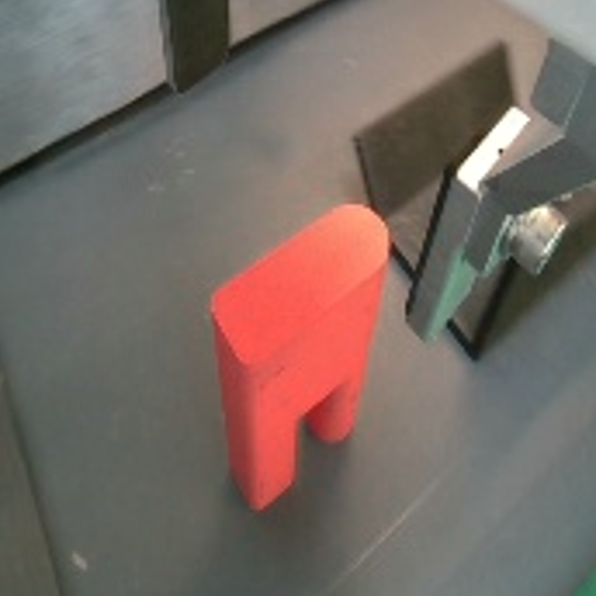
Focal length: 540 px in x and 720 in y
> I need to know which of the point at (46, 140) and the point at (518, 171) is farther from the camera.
It would be the point at (46, 140).
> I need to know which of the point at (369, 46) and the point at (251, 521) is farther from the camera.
It would be the point at (369, 46).
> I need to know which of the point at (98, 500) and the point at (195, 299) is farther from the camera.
It would be the point at (195, 299).
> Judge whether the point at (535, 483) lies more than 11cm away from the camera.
yes
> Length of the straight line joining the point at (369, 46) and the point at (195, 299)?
20.0cm
